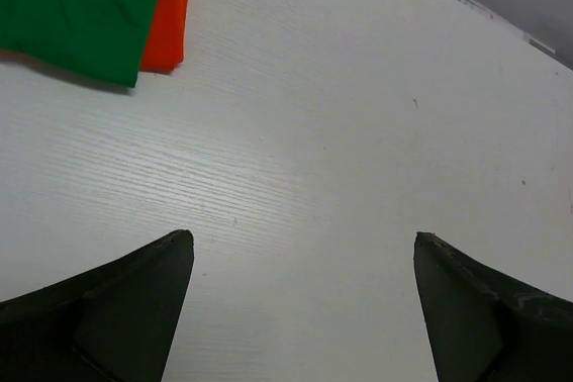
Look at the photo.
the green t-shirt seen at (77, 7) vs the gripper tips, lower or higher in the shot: Higher.
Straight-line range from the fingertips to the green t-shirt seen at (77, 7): 10.5 inches.
